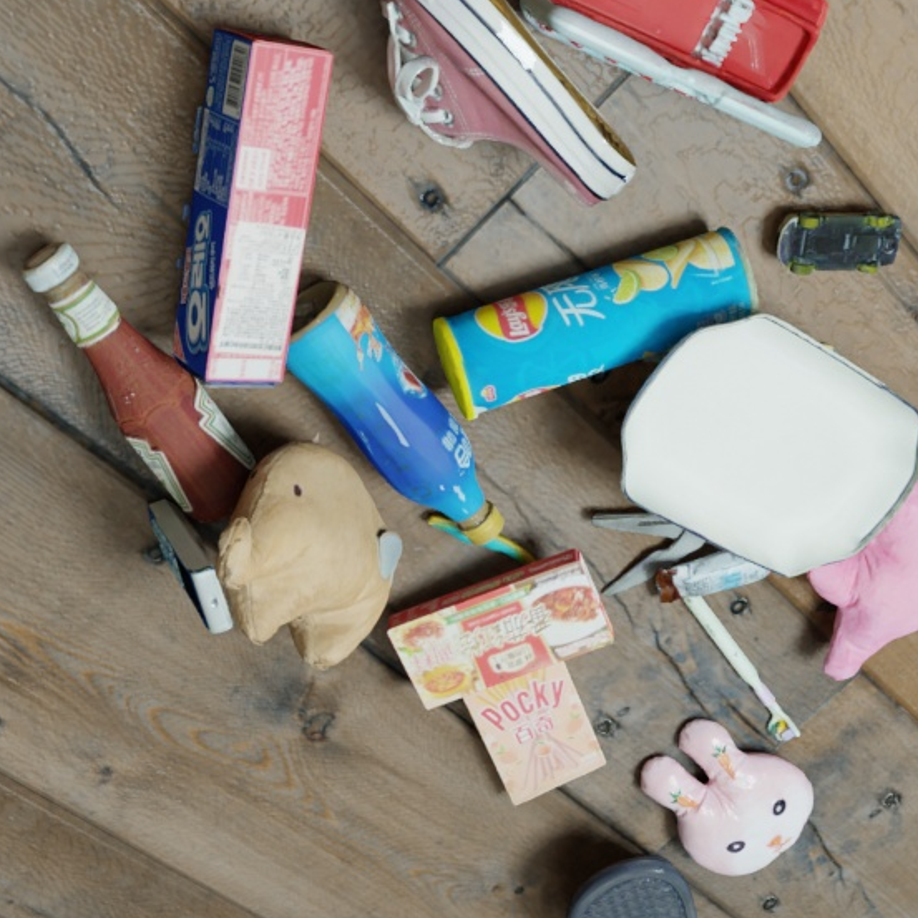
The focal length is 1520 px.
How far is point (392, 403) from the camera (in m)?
1.002
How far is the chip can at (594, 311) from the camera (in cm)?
103.1
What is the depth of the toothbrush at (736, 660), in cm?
124.6
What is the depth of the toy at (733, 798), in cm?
129.8
